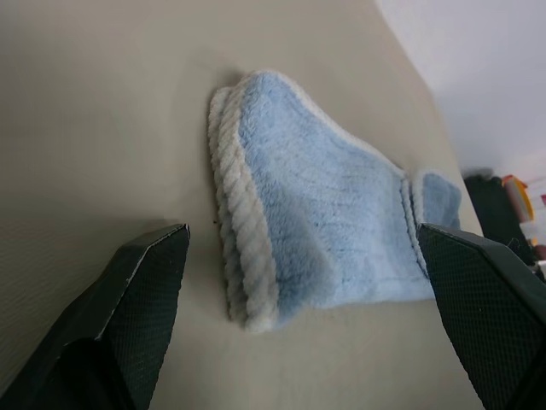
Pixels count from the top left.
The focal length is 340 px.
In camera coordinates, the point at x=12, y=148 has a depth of 7.6 cm.
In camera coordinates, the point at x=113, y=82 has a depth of 10.1 cm.
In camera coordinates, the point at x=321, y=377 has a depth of 13.1 cm.
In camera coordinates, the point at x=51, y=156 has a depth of 8.1 cm.
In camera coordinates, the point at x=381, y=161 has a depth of 23.4 cm.
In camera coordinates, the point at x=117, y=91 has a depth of 10.1 cm.
